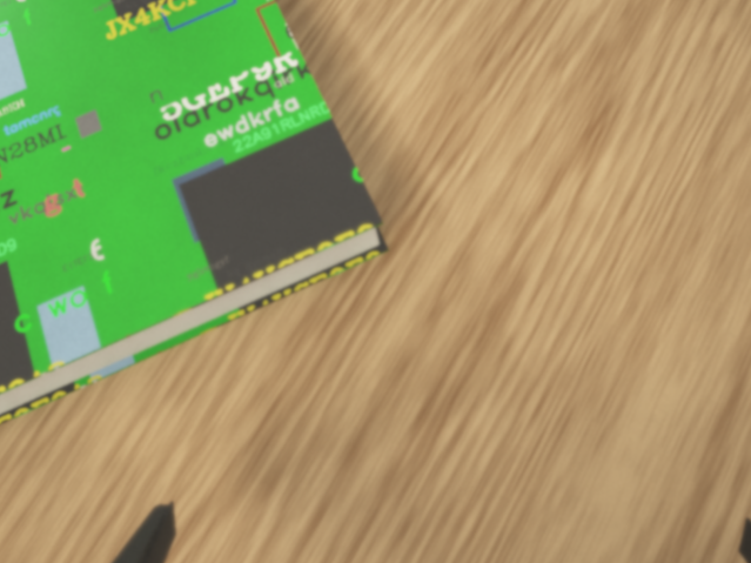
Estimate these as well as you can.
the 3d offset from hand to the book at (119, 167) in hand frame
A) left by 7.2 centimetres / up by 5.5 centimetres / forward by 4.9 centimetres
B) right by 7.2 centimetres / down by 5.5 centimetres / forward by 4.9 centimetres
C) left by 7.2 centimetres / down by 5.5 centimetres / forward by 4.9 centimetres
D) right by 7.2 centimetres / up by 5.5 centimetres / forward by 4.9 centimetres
A

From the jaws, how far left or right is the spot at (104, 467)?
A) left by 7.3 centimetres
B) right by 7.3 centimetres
A

